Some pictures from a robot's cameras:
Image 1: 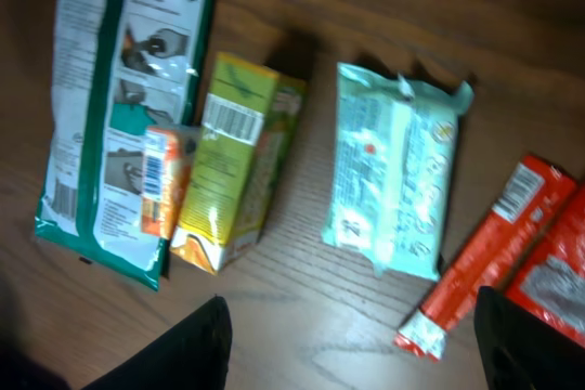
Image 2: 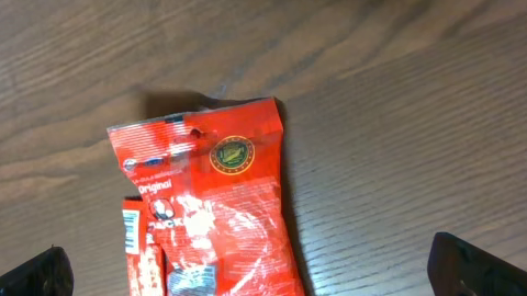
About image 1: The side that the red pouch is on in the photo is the right.
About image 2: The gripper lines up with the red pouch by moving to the left.
